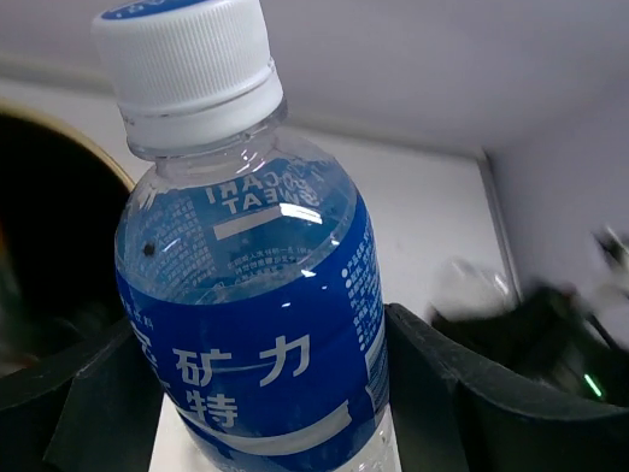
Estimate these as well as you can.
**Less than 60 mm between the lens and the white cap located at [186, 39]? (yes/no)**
No

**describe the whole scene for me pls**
A plastic drink bottle with a blue wraparound label is in the foreground, with dark gripper fingers on either side of it. Behind it is a blurry pale surface, with a dark rounded opening on the left and some dark, out-of-focus objects on the right, including a small green light.

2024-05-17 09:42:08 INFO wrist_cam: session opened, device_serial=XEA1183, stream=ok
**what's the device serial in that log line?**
The device serial is XEA1183.

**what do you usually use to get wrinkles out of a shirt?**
An iron or a steamer

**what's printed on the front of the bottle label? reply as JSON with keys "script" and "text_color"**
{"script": "Chinese characters", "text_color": "white"}

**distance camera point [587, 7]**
Approximately 642 mm

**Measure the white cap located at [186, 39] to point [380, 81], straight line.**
Approximately 677 mm

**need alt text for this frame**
A clear plastic drink bottle with a blue label held between dark gripper fingers, against a blurry background.

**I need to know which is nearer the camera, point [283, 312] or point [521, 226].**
Point [283, 312]

